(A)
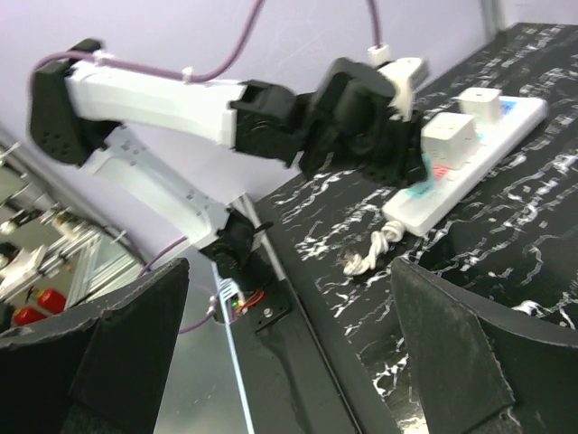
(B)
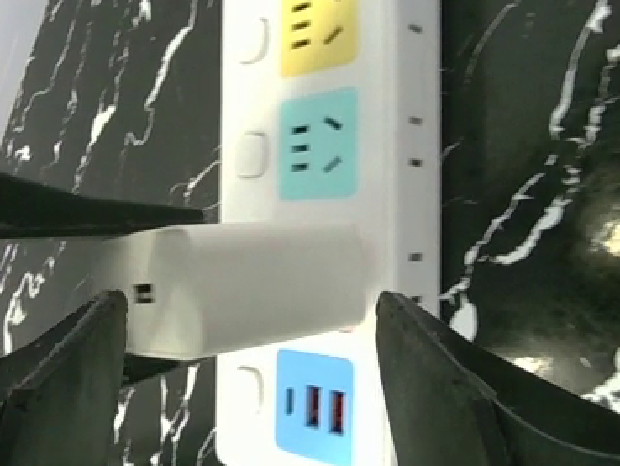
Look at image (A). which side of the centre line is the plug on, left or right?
right
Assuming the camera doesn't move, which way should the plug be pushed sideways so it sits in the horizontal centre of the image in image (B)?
right
